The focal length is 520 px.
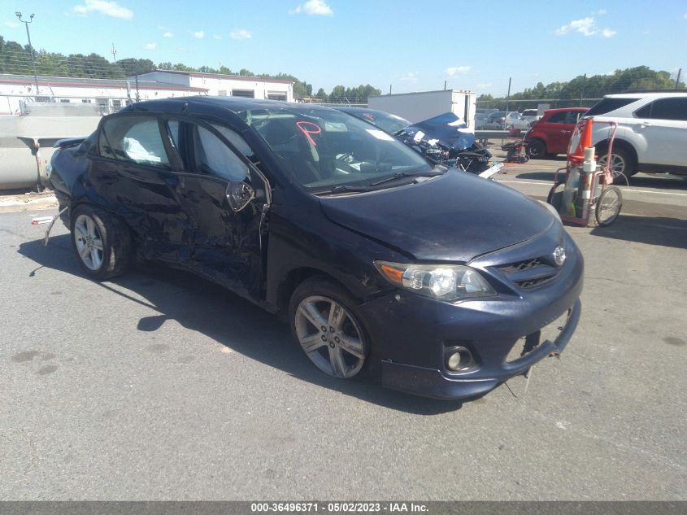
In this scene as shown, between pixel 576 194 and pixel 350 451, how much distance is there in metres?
5.81

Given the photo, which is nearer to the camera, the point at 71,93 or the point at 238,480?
the point at 238,480

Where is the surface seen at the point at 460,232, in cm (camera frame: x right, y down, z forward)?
(68, -15, 303)

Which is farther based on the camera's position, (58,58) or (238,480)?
(58,58)

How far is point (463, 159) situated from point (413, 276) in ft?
20.5

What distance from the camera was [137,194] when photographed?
462 centimetres

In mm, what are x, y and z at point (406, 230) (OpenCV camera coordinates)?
(364, -154, 2998)

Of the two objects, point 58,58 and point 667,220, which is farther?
point 58,58

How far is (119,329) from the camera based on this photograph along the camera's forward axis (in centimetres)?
419

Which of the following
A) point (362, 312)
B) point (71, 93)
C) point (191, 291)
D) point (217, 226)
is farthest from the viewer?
point (71, 93)

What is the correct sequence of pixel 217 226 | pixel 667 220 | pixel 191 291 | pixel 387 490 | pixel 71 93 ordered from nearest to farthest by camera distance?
pixel 387 490 < pixel 217 226 < pixel 191 291 < pixel 667 220 < pixel 71 93

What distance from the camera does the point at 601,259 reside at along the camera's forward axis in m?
5.93

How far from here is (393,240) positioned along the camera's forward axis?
2.93 meters

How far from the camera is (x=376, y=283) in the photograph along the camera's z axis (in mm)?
2889

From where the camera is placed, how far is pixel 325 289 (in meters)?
3.17

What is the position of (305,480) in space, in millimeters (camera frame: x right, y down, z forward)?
(-186, 1083, 2543)

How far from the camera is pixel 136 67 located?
146 ft

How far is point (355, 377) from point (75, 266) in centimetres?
393

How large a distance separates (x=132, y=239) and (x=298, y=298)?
92.0 inches

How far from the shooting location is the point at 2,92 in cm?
3005

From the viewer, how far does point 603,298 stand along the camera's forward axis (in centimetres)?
479

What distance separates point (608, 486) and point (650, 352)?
5.38ft

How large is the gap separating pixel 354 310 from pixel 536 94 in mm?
44583
